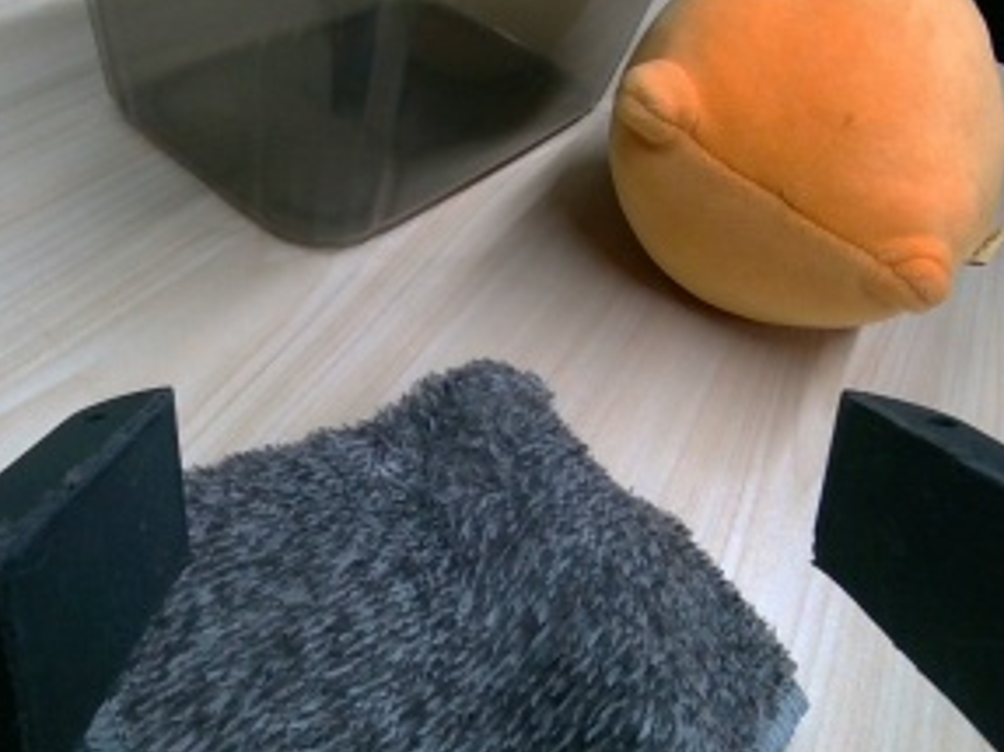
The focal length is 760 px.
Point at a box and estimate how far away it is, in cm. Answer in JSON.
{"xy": [369, 75], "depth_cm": 19.8}
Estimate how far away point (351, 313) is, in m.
0.24
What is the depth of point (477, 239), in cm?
27.6
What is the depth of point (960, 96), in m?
0.21
